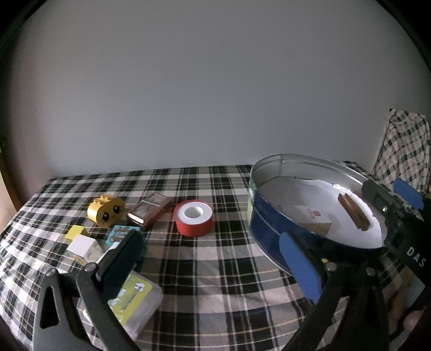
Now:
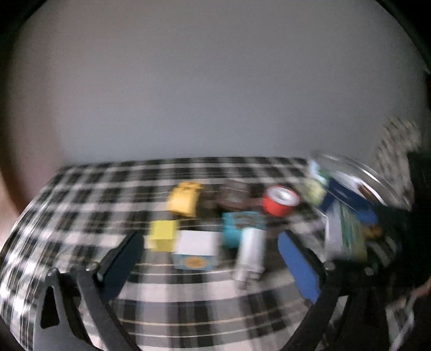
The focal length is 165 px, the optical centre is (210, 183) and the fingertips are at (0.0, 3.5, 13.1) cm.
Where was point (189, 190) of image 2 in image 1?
[97, 202]
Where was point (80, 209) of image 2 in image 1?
[49, 213]
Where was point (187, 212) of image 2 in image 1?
[94, 221]
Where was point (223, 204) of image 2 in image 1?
[130, 217]
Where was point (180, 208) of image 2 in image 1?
[91, 217]
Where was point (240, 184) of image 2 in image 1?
[158, 197]
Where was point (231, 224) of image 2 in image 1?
[110, 236]
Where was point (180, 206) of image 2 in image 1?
[91, 216]
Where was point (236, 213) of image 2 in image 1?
[124, 227]
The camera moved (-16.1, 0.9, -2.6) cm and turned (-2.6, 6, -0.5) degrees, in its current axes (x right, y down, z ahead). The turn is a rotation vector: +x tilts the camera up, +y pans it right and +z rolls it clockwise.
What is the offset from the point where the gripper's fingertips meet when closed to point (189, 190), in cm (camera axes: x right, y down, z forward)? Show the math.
Same point in image 1: (97, 202)
Lens distortion: too large to triangulate
Depth by eye ≈ 21.2 cm
Right of the camera = (x - centre x) * depth / focal length = (189 - 210) * 21.2 / 165 = -2.7 cm
Down from the camera = (y - centre y) * depth / focal length = (190 - 183) * 21.2 / 165 = 0.9 cm
From the fingertips = (right, down, depth) - fingertips = (-2.7, 0.9, 21.2) - (0.0, 3.5, 13.1) = (-2.7, -2.6, 8.1) cm
Between the fingers? no
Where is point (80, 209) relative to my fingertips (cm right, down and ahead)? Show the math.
Same point in image 1: (49, 213)
Lens distortion: too large to triangulate
Depth by eye ≈ 21.9 cm
Right of the camera ≈ -22.5 cm
Down from the camera ≈ 4.4 cm
From the fingertips = (right, down, depth) - fingertips = (-22.5, 4.4, 21.9) - (0.0, 3.5, 13.1) = (-22.5, 0.9, 8.8) cm
Between the fingers? no
